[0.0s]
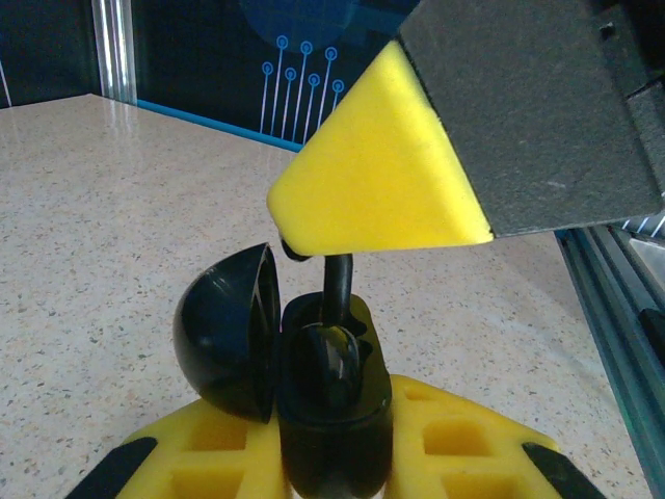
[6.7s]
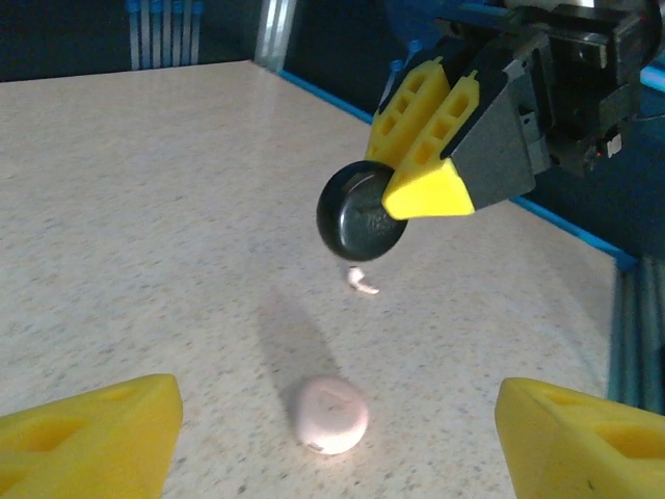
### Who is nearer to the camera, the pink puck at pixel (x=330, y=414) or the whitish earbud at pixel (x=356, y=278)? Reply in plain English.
Of the pink puck at pixel (x=330, y=414) and the whitish earbud at pixel (x=356, y=278), nearest the camera position is the pink puck.

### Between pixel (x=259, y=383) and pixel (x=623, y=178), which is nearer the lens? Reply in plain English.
Looking at pixel (x=623, y=178) and pixel (x=259, y=383), the camera sits closer to pixel (x=259, y=383).

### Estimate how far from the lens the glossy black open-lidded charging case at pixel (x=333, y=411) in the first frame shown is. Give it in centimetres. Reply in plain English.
Looking through the camera, the glossy black open-lidded charging case at pixel (x=333, y=411) in the first frame shown is about 6cm away.

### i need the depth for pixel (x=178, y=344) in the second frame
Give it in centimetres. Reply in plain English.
Pixel (x=178, y=344) in the second frame is at a depth of 27cm.

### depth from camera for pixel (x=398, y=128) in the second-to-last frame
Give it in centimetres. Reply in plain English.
Looking through the camera, pixel (x=398, y=128) in the second-to-last frame is about 6cm away.

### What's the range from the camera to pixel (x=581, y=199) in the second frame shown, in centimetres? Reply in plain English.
Pixel (x=581, y=199) in the second frame shown has a depth from the camera of 61cm.

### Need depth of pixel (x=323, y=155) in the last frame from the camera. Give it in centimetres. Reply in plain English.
Pixel (x=323, y=155) in the last frame sits 55cm from the camera.

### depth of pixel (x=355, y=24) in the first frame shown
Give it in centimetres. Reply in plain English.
The distance between the camera and pixel (x=355, y=24) in the first frame shown comes out to 53cm.

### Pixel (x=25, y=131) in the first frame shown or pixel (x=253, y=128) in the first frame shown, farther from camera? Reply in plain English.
Ranking pixel (x=25, y=131) in the first frame shown and pixel (x=253, y=128) in the first frame shown by depth, the farther comes out as pixel (x=253, y=128) in the first frame shown.

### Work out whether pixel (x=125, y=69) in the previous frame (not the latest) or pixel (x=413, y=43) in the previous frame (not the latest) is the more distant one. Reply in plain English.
Comparing how far pixel (x=125, y=69) in the previous frame (not the latest) and pixel (x=413, y=43) in the previous frame (not the latest) are from the camera, the farther is pixel (x=125, y=69) in the previous frame (not the latest).

